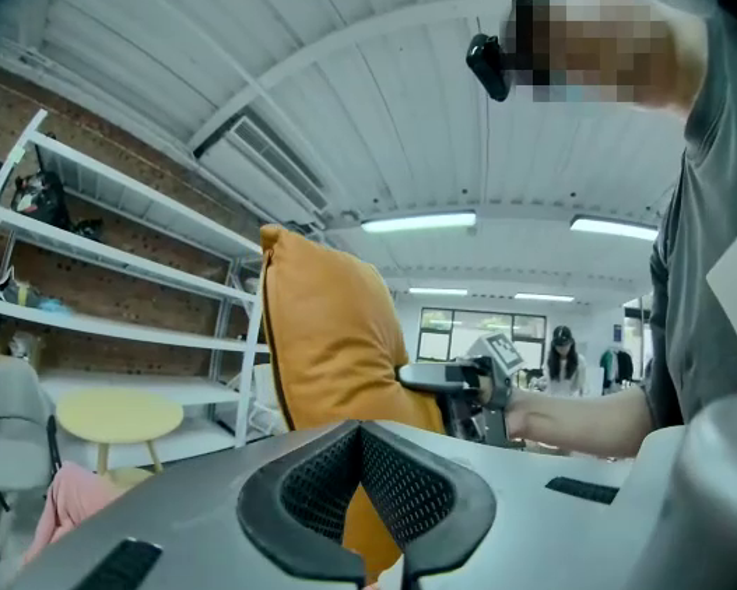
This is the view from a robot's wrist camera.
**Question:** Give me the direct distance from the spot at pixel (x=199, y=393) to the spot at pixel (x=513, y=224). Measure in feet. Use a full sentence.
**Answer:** Going straight from the spot at pixel (x=199, y=393) to the spot at pixel (x=513, y=224) covers 11.0 feet.

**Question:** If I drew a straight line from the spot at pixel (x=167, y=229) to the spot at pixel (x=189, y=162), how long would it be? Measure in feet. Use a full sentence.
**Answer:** The segment joining the spot at pixel (x=167, y=229) and the spot at pixel (x=189, y=162) has a length of 2.2 feet.

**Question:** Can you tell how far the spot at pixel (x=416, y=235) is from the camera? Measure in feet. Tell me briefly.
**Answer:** The spot at pixel (x=416, y=235) sits 10.2 feet from the camera.

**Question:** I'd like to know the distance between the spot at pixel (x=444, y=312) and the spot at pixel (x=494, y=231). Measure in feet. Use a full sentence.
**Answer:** From the spot at pixel (x=444, y=312) to the spot at pixel (x=494, y=231) it is 11.4 feet.

